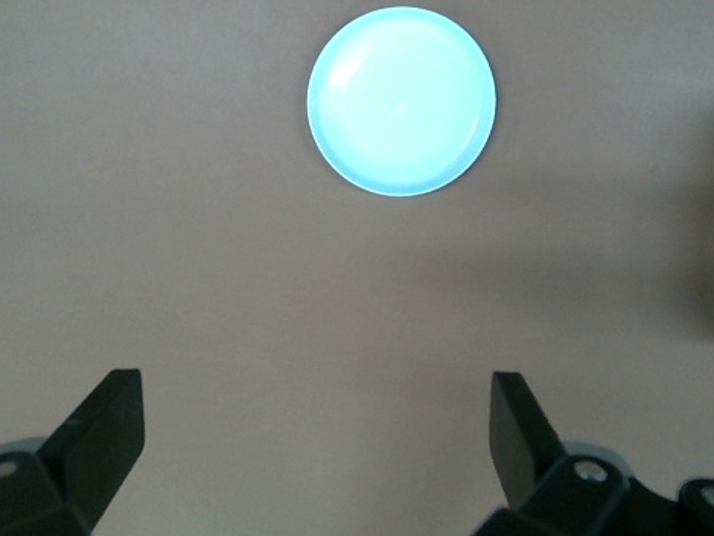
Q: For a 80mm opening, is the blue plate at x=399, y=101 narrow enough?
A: no
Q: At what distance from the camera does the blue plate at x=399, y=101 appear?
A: 23.5in
